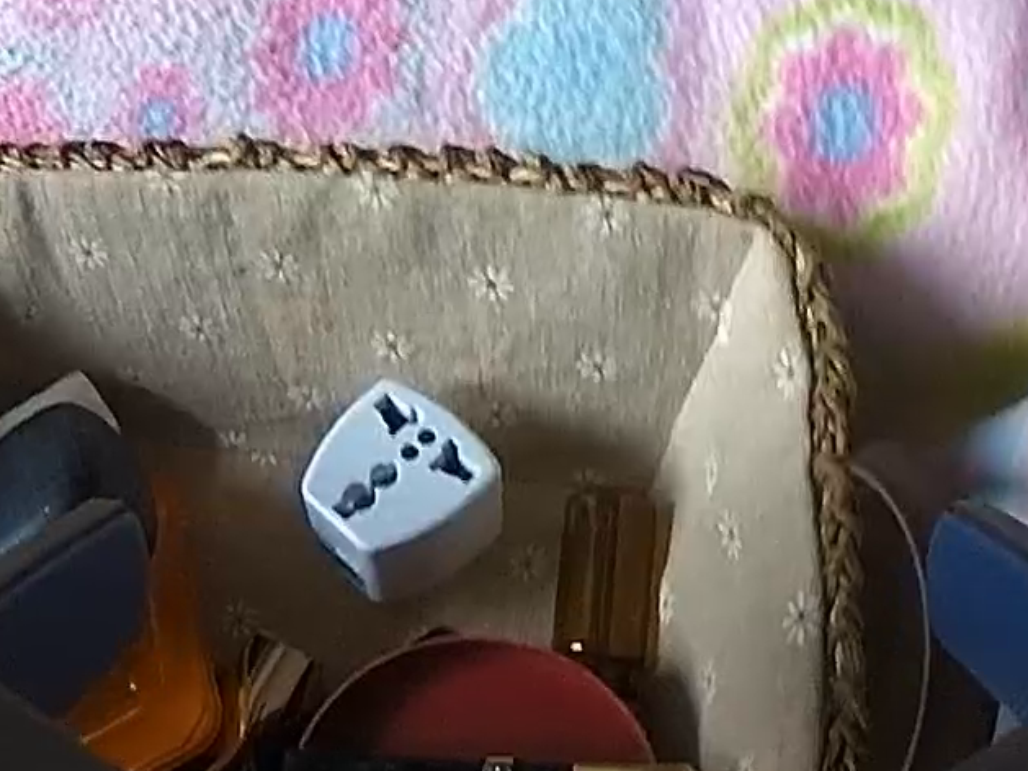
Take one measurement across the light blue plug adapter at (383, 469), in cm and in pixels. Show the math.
Actual span ≈ 4.2 cm
Edges: (339, 415), (462, 567)
Span in pixels = √((462 - 339)² + (567 - 415)²) = 196 px
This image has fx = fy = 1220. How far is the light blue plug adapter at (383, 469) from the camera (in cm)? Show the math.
Depth = focal length × actual span / span in pixels = 1220 × 4.2 / 196 = 26.1 cm
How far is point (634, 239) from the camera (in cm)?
23.4
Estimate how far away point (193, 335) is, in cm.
27.1
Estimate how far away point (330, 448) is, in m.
0.251
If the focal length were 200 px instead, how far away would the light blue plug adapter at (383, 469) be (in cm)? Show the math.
Depth = focal length × actual span / span in pixels = 200 × 4.2 / 196 = 4.3 cm
